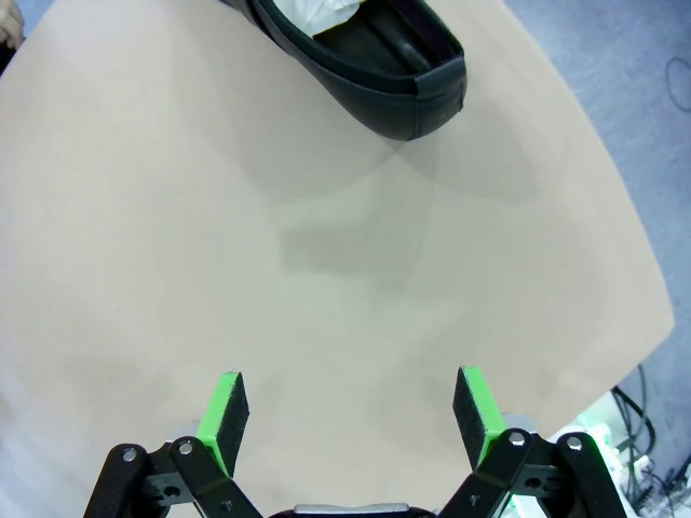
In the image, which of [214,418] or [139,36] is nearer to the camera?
[214,418]

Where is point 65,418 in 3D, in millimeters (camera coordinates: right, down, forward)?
(-297, 160, 316)

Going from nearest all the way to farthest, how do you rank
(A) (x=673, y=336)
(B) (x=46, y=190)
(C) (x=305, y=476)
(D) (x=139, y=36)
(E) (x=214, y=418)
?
(E) (x=214, y=418) → (D) (x=139, y=36) → (B) (x=46, y=190) → (C) (x=305, y=476) → (A) (x=673, y=336)

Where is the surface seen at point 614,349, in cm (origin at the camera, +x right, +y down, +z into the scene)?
(23.7, 7.2, 28.2)

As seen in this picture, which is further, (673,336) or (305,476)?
(673,336)

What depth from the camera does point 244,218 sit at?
26.1 cm

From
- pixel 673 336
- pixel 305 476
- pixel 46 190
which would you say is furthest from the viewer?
pixel 673 336

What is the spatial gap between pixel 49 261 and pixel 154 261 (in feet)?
0.379

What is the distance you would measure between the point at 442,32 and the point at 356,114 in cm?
6.9

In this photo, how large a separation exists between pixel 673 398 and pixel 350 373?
5.617ft

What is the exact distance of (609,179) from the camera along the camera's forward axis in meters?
0.246

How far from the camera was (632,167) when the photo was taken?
1.030 m

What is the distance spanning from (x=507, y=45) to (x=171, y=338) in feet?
1.092

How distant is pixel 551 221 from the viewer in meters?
0.256

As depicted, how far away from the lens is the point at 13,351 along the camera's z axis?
0.298m

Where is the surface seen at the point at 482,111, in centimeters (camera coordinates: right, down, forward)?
(9.2, -10.5, 23.8)

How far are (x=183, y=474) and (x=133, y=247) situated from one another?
0.771 feet

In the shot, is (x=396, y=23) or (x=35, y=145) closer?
(x=396, y=23)

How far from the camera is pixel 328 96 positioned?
0.784 feet

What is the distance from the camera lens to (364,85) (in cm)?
15.9

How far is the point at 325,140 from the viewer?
247mm

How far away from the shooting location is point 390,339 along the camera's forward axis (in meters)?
0.281

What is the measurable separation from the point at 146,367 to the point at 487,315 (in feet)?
0.913
